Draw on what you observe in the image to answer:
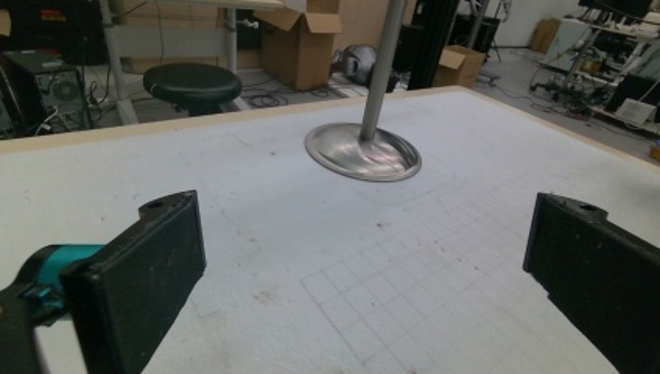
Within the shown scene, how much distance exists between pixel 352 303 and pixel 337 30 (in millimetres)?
2353

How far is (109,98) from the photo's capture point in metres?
1.867

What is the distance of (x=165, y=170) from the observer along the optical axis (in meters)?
0.340

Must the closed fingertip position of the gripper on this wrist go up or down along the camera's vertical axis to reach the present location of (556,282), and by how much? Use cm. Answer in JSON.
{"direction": "down", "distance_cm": 1.7}

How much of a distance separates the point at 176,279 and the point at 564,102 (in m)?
4.013

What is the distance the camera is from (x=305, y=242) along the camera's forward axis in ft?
0.935

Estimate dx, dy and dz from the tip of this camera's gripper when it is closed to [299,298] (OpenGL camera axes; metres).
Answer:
(-0.031, -0.071, -0.125)

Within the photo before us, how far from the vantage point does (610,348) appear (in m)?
0.070

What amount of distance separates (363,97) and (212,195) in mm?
378

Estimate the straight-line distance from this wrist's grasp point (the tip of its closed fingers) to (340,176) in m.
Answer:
0.264

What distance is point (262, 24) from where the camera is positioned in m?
2.485

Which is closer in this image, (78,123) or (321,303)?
(321,303)

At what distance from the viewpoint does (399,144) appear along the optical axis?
454 millimetres

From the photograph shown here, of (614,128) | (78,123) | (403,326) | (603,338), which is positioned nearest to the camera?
(603,338)

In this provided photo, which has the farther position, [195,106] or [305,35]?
[305,35]

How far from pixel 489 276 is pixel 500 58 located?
5036 mm

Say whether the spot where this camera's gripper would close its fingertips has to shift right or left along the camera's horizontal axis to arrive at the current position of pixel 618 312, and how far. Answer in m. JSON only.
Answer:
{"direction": "right", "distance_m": 0.049}

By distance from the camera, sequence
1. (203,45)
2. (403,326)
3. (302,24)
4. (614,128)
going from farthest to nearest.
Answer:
(614,128), (302,24), (203,45), (403,326)

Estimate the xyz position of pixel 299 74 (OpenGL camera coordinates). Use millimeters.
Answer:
(-217, 798, -2386)

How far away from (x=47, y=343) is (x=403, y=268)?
237mm

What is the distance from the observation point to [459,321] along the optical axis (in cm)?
24.0

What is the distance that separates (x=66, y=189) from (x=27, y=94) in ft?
4.682

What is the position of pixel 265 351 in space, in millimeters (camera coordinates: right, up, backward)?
(-39, -99, -203)

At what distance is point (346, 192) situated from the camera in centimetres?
35.4

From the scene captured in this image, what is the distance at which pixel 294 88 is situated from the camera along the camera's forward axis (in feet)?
8.027

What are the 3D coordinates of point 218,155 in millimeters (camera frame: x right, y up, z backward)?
(-125, 36, -380)

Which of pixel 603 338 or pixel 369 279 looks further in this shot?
pixel 369 279
